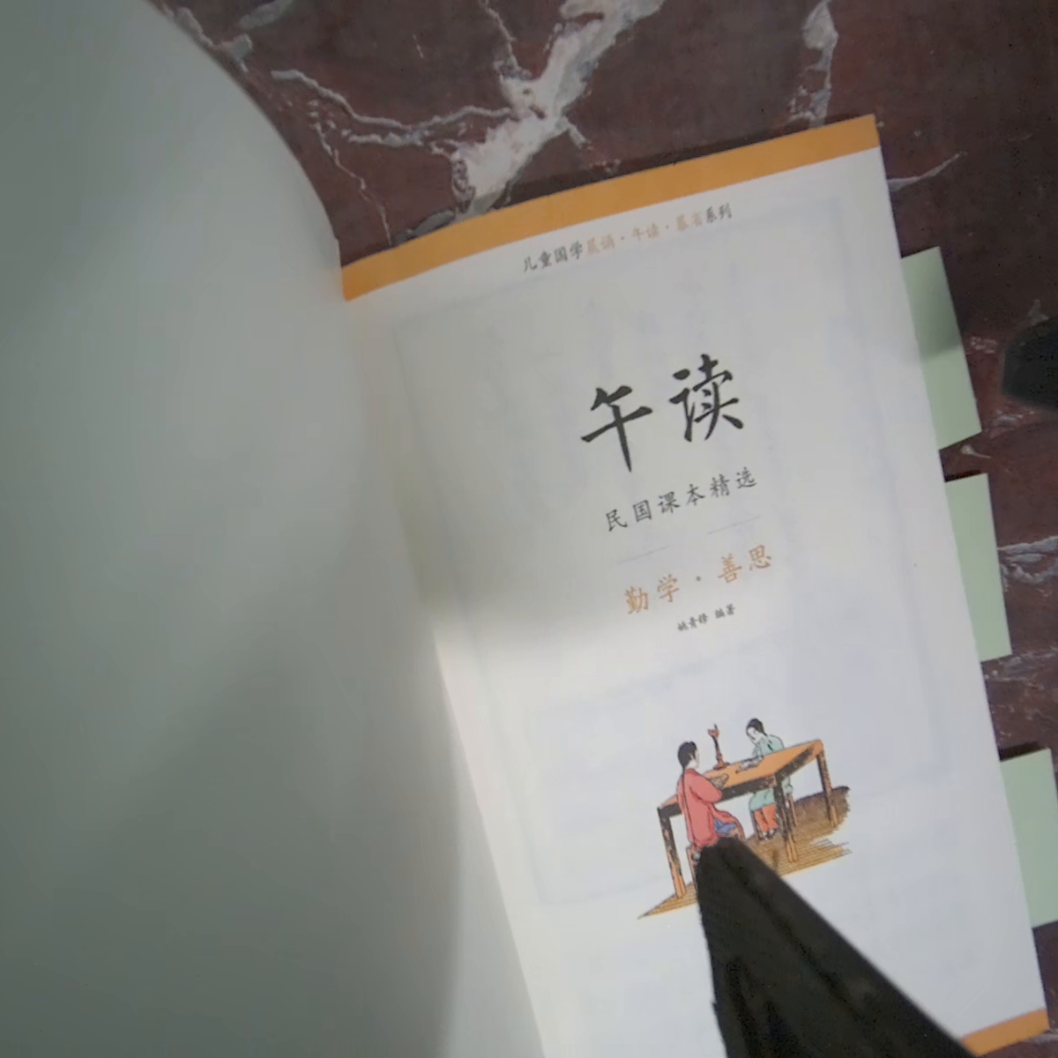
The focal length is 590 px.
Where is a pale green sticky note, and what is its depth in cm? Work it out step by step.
Pixel: (956, 420)
Endpoints: (919, 252), (960, 440)
Apparent size = sqrt((960 - 919)**2 + (440 - 252)**2) = 192 px
Real size ~ 5.2 cm
Distance from the camera = focal length * real size / apparent size = 590 * 5.2 / 192 = 16.0 cm
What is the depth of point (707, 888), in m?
0.092
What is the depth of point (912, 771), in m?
0.178
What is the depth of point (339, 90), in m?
0.159
